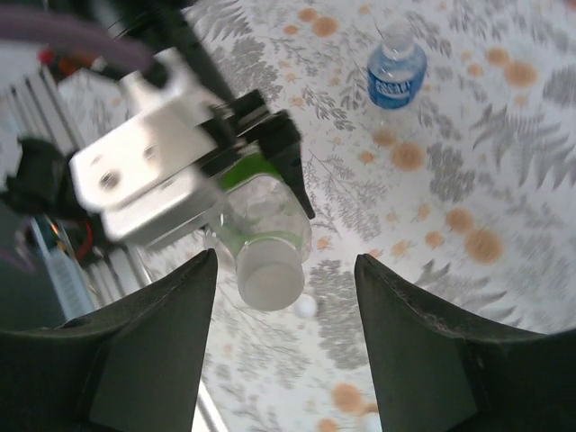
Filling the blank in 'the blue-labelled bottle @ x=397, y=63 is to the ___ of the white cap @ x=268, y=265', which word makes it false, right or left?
Left.
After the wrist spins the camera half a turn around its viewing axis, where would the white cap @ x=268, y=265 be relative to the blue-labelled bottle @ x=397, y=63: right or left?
Right.
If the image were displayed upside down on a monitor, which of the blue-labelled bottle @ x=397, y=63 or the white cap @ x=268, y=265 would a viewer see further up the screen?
The white cap.
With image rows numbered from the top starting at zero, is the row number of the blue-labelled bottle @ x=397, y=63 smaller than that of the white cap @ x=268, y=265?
Yes.
